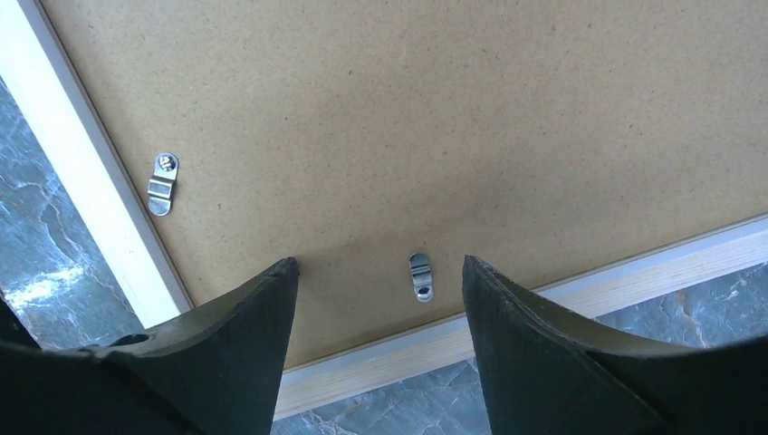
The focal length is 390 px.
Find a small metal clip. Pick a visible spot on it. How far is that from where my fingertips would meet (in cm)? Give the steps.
Where the fingertips would meet: pixel (379, 264), depth ≈ 14.9 cm
Small metal clip: pixel (419, 275), depth ≈ 15.9 cm
Forward = object depth - fingertip depth = 15.9 - 14.9 = 1.0 cm
Right of the fingertips ≈ 1.6 cm
Down from the fingertips ≈ 0.6 cm
Distance = sqrt(forward^2 + right^2 + down^2) = sqrt(1.0^2 + 1.6^2 + 0.6^2) = 2.0 cm
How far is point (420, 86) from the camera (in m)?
0.140
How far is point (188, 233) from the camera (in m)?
0.147
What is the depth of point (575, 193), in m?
0.158
